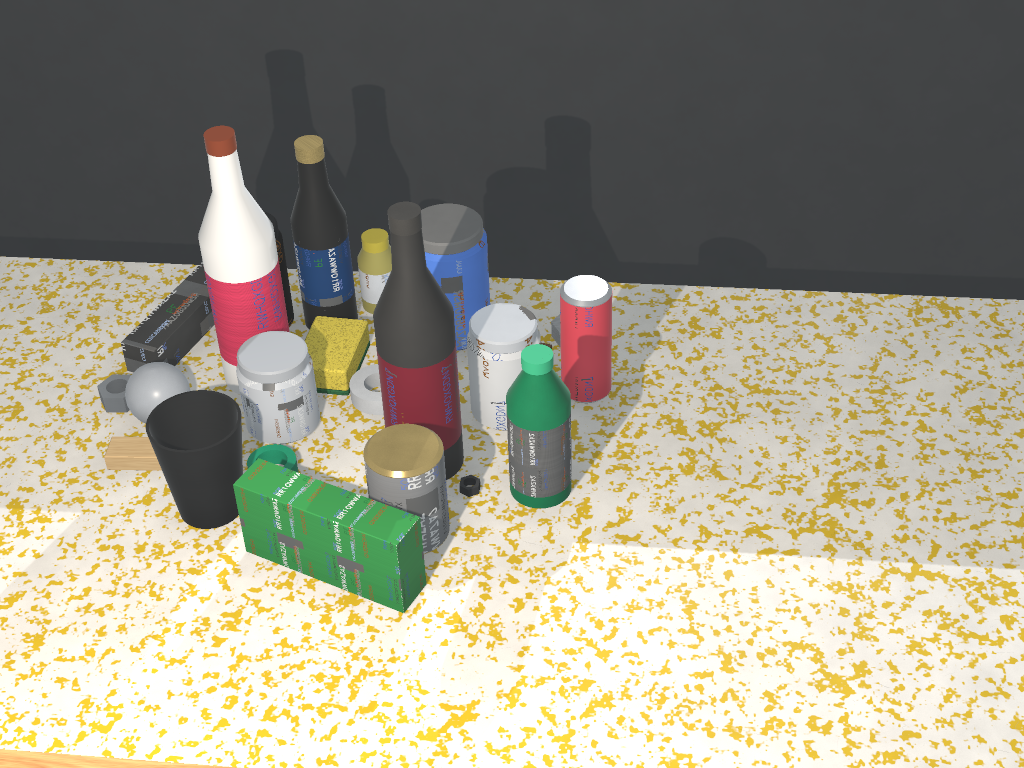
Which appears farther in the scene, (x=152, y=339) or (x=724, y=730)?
(x=152, y=339)

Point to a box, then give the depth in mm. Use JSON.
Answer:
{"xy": [331, 534], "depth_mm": 1437}

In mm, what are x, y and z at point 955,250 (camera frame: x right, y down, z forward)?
(586, -176, 2104)

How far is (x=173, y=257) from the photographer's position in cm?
226.3

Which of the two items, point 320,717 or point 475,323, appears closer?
point 320,717

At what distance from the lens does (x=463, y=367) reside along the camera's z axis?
1729 mm

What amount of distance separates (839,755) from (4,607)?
76.6 cm

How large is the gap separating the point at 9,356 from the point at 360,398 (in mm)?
416

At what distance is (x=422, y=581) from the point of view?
4.827 ft

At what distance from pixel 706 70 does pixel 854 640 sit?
83.9 centimetres

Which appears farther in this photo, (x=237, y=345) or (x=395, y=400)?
(x=237, y=345)

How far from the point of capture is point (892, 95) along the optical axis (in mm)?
1971

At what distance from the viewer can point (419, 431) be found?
1482 mm

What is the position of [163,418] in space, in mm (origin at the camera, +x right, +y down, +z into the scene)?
(-334, 33, 1526)

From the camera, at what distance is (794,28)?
6.329 feet

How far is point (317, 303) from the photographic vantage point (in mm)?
1753

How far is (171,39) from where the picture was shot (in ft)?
6.688

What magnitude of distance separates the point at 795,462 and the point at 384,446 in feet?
1.384
